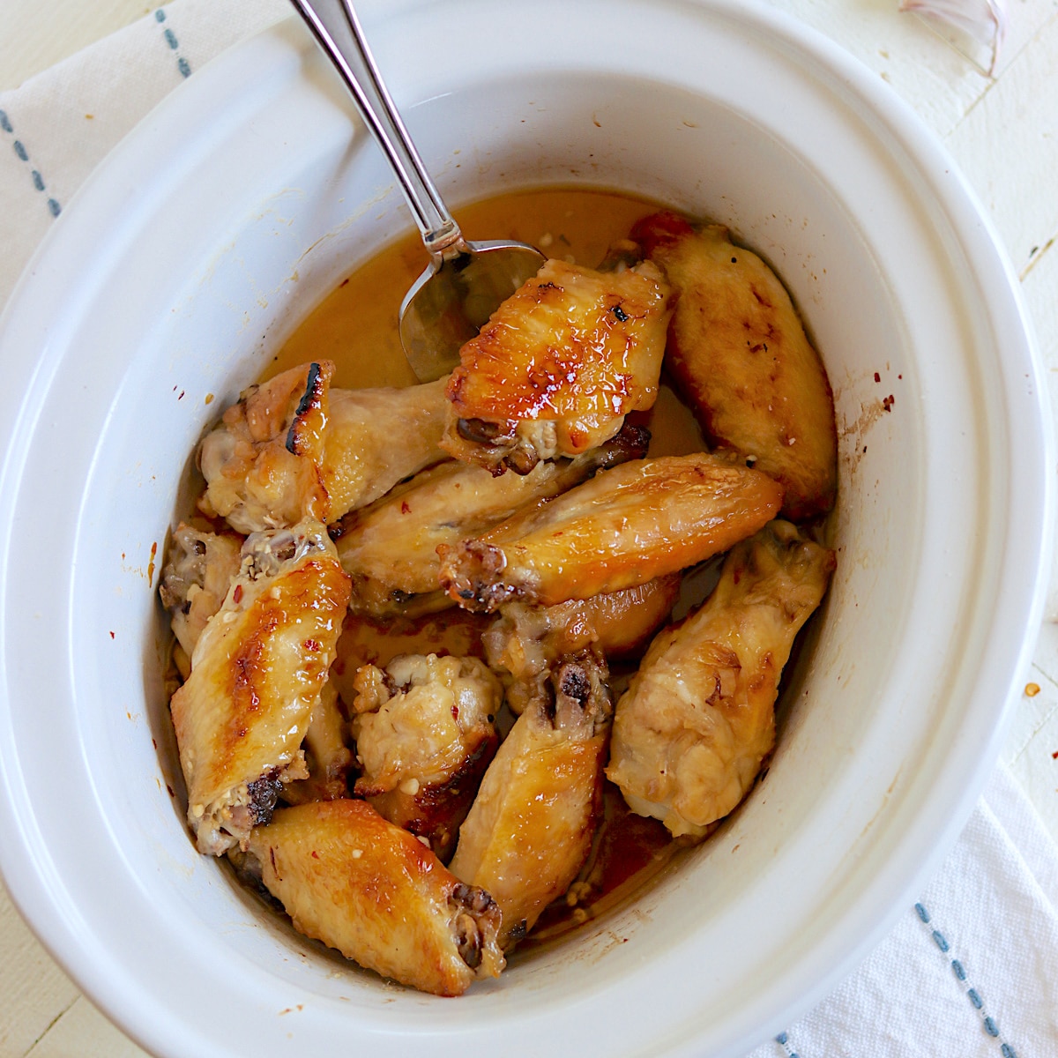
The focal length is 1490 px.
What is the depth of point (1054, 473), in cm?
33.7
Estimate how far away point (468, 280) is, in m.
0.413
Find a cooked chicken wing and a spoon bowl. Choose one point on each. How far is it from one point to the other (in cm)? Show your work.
Cooked chicken wing: pixel (613, 532), depth ≈ 37.5 cm
Spoon bowl: pixel (459, 301), depth ≈ 41.6 cm
Difference across the image ≈ 7.6 cm
Depth difference = 41.6 − 37.5 = 4.1 cm
Total distance = √(difference across the image² + depth difference²) = √(7.6² + 4.1²) = 8.6 cm
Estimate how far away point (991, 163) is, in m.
0.421
